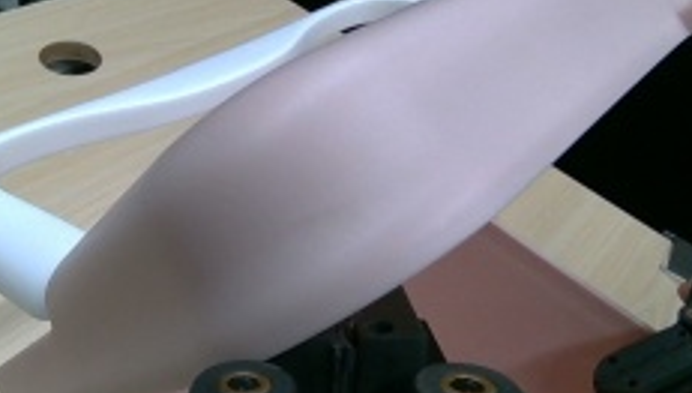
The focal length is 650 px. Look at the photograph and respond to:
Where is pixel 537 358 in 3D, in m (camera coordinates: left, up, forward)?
(-0.089, -0.077, 0.315)

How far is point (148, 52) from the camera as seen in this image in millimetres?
549

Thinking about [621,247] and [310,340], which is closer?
[310,340]

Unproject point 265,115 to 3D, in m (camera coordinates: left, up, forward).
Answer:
(0.009, 0.009, 0.074)

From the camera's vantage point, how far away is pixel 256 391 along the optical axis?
0.071 meters

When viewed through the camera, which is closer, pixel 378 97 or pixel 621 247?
pixel 378 97

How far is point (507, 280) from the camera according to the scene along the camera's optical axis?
308mm

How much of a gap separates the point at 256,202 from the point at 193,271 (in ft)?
0.041

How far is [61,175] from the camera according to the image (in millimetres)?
418

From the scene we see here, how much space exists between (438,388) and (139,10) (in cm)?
59.1

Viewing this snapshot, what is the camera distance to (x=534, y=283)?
0.301 metres

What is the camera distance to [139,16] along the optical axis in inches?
23.08

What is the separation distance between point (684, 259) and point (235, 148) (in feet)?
1.814

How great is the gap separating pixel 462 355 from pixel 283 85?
0.291 meters

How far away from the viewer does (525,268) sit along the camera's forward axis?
301mm

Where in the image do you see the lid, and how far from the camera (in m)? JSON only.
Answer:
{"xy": [405, 148], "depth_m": 0.077}

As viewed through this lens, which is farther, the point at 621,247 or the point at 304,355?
the point at 621,247

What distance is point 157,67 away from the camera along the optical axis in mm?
539
